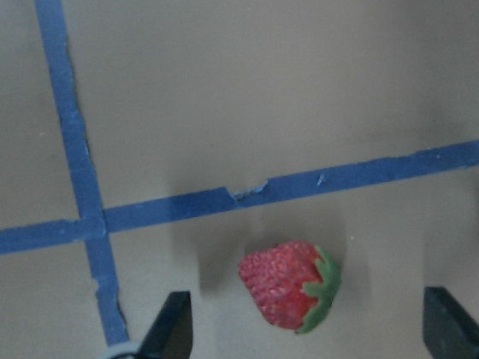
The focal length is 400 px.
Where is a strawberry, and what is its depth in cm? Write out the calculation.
Location: (292, 279)
Opposite edges: (274, 247), (318, 323)
Size in pixels = √((318 − 274)² + (323 − 247)²) = 88 px
Actual size ≈ 2.9 cm
Depth = focal length × actual size / size in pixels = 400 × 2.9 / 88 = 13.2 cm
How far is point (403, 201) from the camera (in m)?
0.158
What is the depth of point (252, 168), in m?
0.157
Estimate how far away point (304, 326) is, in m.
0.133
